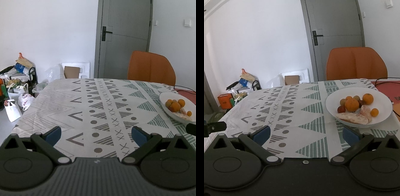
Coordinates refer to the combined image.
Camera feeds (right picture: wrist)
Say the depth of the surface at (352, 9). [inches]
Approximately 47.3 inches

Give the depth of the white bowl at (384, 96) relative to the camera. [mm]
Approximately 294 millimetres

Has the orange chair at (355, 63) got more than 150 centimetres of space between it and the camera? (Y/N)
N

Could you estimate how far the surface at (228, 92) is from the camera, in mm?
Approximately 2157 millimetres

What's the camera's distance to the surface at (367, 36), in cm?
Approximately 125.9 centimetres

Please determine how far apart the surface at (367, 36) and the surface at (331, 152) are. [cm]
Approximately 170.6 centimetres

